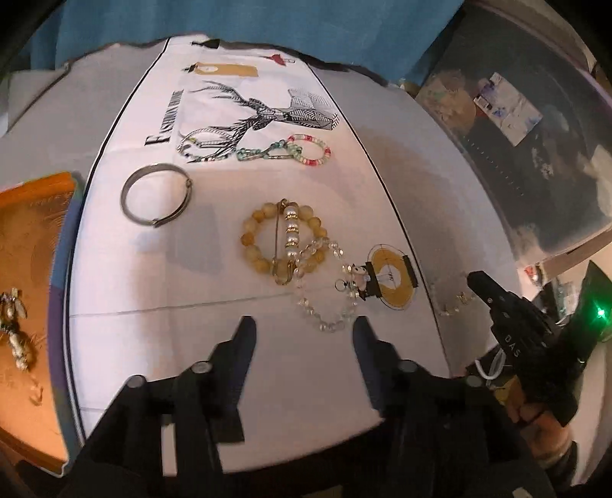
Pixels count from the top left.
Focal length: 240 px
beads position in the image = column 451, row 305
